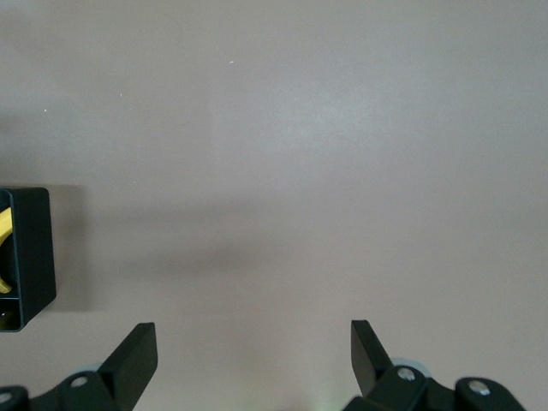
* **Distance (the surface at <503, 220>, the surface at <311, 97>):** 17 in.
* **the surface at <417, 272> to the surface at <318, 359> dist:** 10 in.
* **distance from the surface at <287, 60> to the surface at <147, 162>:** 12 in.
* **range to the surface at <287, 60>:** 23 in.
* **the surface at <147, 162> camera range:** 24 in.
